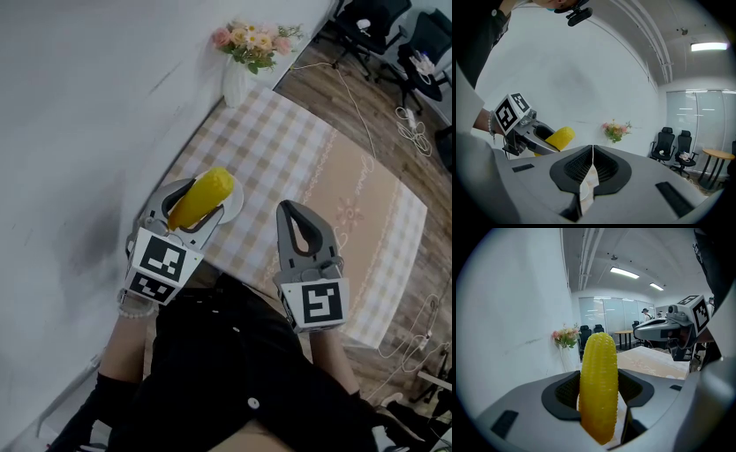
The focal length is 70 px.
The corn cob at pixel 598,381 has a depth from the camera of 0.08 m.
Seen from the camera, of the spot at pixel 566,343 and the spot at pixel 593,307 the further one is the spot at pixel 593,307.
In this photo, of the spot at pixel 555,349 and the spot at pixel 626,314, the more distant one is the spot at pixel 626,314.
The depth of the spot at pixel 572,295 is 2.27 m.
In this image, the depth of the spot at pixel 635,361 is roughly 0.49 m.
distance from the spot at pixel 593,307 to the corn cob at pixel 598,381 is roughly 2.90 m
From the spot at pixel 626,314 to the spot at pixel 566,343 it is 3.39 m.
